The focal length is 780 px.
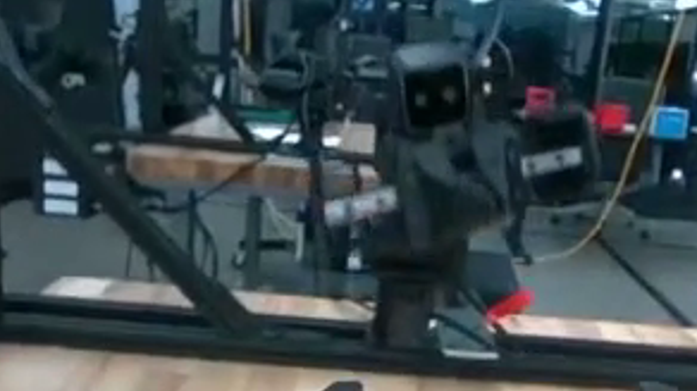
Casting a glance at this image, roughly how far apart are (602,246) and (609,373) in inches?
138.96

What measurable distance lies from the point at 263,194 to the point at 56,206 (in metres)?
0.510

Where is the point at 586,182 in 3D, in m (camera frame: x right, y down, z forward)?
(0.156, -0.009, 0.502)

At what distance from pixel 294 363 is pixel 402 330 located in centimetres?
9.5

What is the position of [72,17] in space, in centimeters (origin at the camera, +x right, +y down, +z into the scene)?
(-63.7, -41.0, 197.5)

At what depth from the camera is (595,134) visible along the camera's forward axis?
512mm

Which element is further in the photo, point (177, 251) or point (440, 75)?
point (177, 251)

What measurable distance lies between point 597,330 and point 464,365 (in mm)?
203

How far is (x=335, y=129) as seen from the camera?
1.775ft

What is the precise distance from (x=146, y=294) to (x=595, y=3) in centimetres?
401.8

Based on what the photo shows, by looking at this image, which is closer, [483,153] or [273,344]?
[483,153]

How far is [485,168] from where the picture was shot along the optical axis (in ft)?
1.613

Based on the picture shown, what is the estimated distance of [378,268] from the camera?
0.653 m

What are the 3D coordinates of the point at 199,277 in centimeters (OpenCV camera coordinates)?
(-12.3, 7.0, 67.1)

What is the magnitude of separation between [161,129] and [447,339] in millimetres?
1507

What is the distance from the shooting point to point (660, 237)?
14.061 feet

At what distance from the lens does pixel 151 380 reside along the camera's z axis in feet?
2.012

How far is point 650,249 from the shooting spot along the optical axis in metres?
4.084

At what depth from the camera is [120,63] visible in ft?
7.155

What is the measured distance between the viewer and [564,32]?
14.186 feet

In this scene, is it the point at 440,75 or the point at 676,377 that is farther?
the point at 676,377
